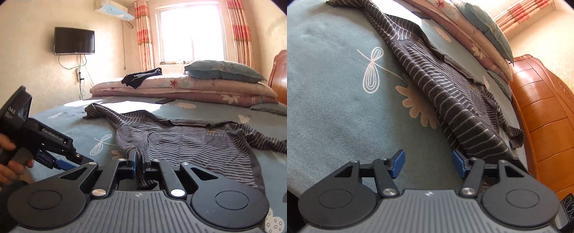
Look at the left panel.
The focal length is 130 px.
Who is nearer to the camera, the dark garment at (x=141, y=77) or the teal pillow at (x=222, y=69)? The teal pillow.
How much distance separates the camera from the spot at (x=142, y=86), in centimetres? 117.0cm.
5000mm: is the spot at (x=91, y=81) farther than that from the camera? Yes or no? No.
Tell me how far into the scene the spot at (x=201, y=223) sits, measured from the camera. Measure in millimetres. 35mm.
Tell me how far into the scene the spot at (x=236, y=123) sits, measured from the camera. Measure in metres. 0.459m.
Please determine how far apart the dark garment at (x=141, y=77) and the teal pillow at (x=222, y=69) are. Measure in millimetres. 682mm.
